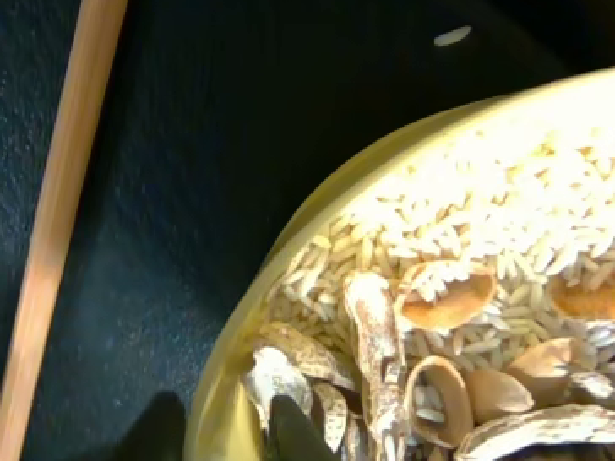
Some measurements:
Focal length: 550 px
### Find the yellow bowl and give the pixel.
(235, 365)

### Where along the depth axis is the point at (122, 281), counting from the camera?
Roughly 11.8 cm

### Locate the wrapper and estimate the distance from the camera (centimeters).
I can't spot any wrapper.

